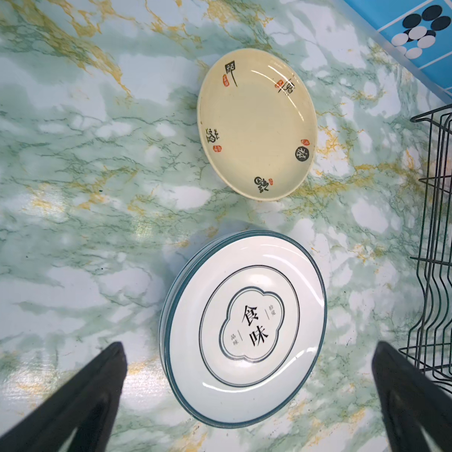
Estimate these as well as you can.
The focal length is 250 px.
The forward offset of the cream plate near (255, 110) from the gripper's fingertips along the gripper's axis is 0.25 m.
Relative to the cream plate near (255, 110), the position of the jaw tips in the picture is lower.
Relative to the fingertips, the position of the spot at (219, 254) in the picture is higher.
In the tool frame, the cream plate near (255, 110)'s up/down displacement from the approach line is 0.05 m up.
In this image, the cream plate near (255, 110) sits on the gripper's right.
